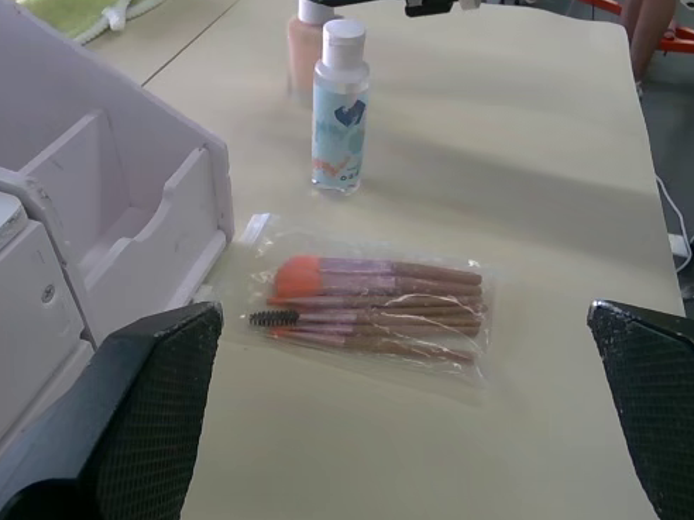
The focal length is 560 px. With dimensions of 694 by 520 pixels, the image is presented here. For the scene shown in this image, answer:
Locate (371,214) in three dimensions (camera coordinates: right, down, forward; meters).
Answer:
(0.014, -0.027, 0.334)

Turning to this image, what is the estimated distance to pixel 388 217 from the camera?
33.4 centimetres

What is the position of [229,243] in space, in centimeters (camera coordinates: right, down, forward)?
(-6.5, -0.9, 30.4)

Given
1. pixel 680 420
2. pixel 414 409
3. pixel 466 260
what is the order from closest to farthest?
pixel 680 420 → pixel 414 409 → pixel 466 260

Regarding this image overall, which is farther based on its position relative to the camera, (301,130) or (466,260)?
(301,130)

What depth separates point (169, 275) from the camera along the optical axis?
0.25m

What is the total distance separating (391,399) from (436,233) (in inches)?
4.54

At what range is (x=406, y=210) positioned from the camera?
339 mm

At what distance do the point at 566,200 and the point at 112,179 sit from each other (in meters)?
0.27

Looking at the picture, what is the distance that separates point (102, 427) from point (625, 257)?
12.70 inches

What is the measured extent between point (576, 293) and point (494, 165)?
0.12m

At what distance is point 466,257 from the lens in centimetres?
31.3

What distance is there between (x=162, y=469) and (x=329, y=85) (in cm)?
25.1

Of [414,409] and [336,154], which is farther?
[336,154]

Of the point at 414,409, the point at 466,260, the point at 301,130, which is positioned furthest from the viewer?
the point at 301,130

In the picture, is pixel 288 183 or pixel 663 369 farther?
pixel 288 183

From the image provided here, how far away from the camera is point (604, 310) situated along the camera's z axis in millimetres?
91

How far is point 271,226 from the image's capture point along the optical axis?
0.32m

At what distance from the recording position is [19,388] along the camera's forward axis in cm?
16.1

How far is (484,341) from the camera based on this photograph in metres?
0.27

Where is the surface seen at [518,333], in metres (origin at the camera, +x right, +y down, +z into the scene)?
(0.085, 0.037, 0.275)

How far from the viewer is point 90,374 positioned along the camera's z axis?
68 mm

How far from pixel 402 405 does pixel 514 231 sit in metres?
0.14
